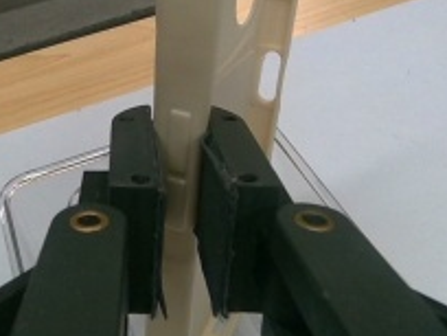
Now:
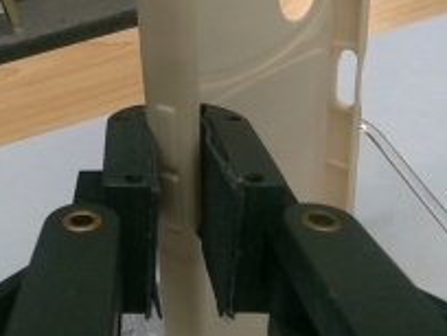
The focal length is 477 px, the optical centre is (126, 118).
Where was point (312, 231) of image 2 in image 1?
on the gripper
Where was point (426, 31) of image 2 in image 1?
[328, 37]
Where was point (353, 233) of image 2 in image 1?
on the gripper
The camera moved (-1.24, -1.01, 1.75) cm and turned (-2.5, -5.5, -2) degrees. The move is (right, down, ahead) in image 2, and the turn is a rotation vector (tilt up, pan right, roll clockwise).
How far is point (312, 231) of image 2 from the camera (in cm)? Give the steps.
In image 1: it moves with the camera, so can't triangulate
Depth by eye ≈ 6.6 cm
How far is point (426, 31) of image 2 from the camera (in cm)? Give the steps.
In image 1: (328, 37)
Lens distortion: small
Corrected for the turn = (328, 37) rotated by (2.5, 5.5, 2) degrees = (390, 19)
Disparity in x = 390 − 426 = -36 px
Pixels from centre = 390 − 126 = 264 px
Depth = (focal length × move right − pixels from centre × move ahead) / disparity = (477 × (-1.24) − 264 × 1.75) / (-36) = (-591.48 − 462) / (-36) = -1053.48 / (-36) = 29.3 cm
